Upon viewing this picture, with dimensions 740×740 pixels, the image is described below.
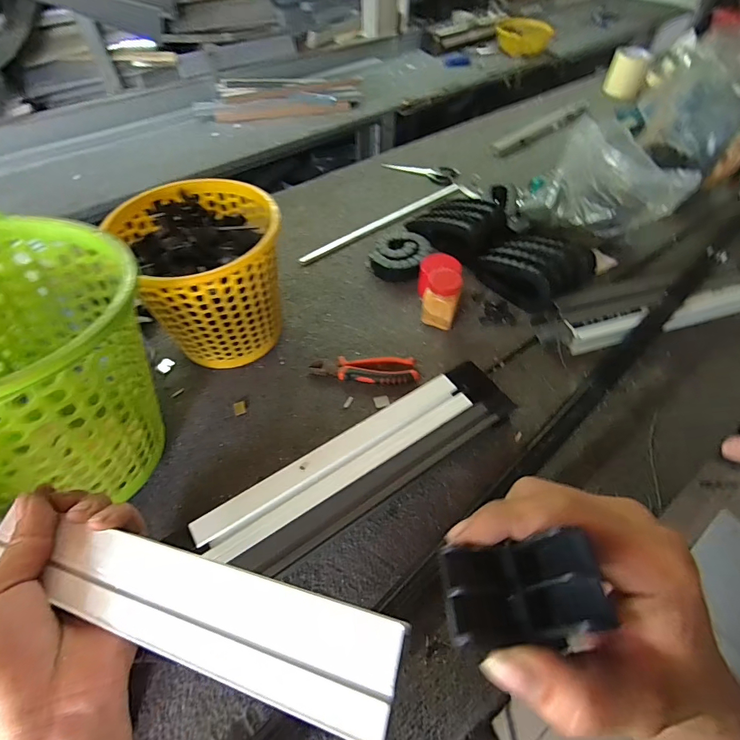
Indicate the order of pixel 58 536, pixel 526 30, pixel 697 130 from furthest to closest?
1. pixel 526 30
2. pixel 697 130
3. pixel 58 536

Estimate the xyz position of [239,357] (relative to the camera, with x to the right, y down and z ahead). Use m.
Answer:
(-0.184, -0.018, 0.567)

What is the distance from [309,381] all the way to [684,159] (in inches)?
36.34

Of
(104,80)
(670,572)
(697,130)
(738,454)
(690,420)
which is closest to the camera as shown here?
(670,572)

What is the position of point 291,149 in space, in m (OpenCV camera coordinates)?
(-0.272, -0.763, 1.390)

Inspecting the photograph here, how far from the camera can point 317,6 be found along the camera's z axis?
67.52 inches

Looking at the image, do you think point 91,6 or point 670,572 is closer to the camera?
point 670,572

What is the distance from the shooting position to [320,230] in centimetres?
81.0

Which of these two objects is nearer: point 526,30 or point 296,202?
point 296,202

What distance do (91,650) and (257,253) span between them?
374 mm

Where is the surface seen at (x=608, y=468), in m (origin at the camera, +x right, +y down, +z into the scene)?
(0.295, 0.122, 0.497)

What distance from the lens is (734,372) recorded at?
0.600 m

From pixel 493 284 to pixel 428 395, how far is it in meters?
0.277

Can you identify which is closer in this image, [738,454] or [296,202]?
[296,202]

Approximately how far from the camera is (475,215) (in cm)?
73.2

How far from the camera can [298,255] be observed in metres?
0.755

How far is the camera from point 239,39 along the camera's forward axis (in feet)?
5.274

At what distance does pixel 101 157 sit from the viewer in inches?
46.79

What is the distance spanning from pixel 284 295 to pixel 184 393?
0.234 meters

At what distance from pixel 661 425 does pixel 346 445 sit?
16.83 inches

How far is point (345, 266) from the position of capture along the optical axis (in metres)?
0.743

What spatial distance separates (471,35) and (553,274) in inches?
83.84

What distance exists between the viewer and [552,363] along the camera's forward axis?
601mm
